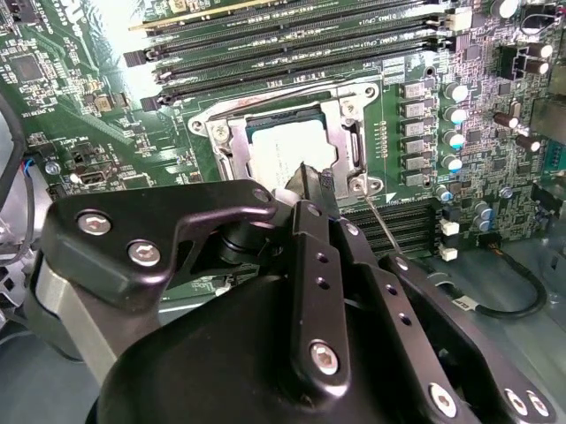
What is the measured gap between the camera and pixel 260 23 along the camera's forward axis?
6.46 inches

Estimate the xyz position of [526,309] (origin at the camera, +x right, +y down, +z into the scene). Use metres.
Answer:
(0.134, 0.055, 0.190)

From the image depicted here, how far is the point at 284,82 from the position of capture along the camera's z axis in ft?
0.589

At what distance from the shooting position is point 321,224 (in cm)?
11.5

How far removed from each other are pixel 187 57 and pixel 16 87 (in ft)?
0.297

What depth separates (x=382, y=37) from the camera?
0.171 metres

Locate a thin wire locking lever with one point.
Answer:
(382,225)

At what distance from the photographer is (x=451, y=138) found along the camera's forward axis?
0.625 feet

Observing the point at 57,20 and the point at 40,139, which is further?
the point at 40,139

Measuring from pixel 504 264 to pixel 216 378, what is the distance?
0.226m

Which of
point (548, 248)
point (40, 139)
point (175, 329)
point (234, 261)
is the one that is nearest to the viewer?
point (175, 329)

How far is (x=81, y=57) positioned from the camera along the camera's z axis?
0.560 feet

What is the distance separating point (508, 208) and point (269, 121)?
16.5 cm

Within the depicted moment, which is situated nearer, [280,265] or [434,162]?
[280,265]

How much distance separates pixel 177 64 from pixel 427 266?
0.646ft

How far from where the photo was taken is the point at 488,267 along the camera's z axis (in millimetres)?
225

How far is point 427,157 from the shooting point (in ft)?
0.666

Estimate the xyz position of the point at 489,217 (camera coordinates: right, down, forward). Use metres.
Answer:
(0.131, 0.005, 0.219)
